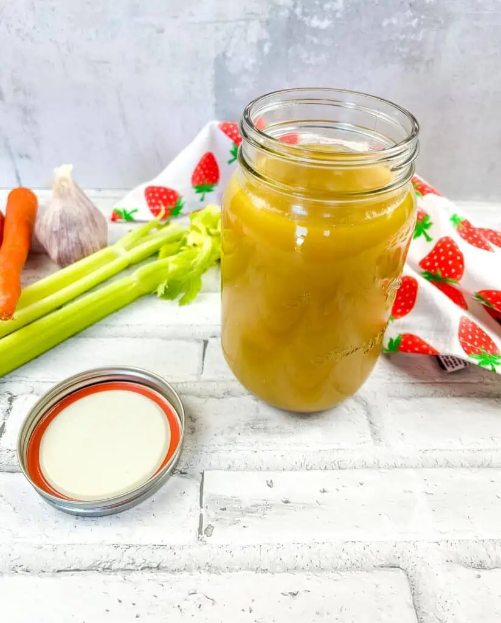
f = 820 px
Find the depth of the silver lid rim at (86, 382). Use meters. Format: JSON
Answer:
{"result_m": 0.453}
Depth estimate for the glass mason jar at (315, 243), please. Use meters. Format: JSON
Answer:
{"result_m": 0.373}
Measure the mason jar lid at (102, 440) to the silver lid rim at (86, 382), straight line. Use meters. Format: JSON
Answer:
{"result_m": 0.041}
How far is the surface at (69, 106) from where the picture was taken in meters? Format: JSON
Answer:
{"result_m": 0.589}
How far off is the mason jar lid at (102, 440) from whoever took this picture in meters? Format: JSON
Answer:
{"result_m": 0.425}
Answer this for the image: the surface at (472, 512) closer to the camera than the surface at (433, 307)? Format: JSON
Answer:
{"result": true}
